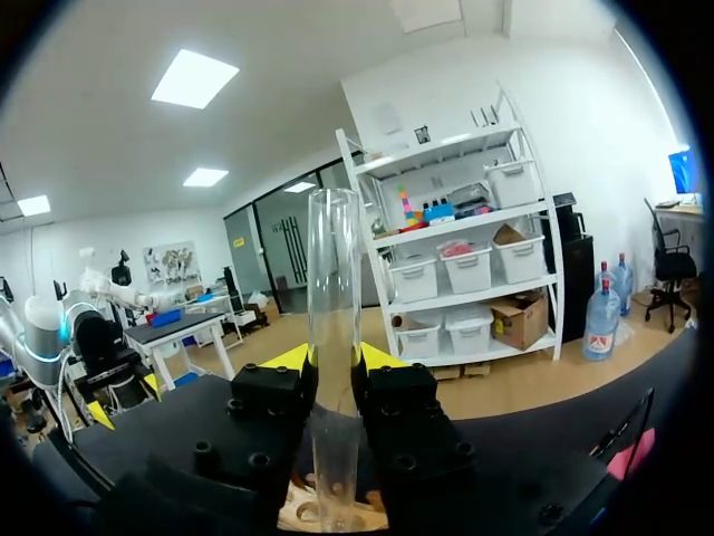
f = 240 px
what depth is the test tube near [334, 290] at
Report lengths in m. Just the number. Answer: 0.10
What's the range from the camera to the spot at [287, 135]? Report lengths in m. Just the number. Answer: 2.96
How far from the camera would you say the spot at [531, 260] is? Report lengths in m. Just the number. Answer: 0.97
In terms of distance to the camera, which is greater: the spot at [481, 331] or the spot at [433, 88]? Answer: spot at [433, 88]
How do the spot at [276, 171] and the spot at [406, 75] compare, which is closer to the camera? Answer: spot at [406, 75]
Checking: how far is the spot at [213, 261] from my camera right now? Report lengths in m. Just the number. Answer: 4.47
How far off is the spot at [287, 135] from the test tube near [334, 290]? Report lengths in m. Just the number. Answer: 3.47
